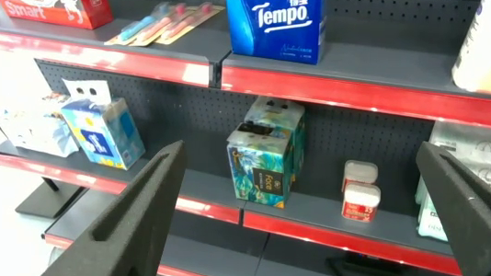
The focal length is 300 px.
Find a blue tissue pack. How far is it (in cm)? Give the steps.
Location: (276, 20)
Opposite edges: (230, 28), (325, 28)
Size in the image = 325 - 230 = 95 px
Real size: about 15.7 cm
Depth = focal length * real size / size in the image = 300 * 15.7 / 95 = 49.6 cm
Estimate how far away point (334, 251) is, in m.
1.052
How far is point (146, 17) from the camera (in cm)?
60.5
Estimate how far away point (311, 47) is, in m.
0.484
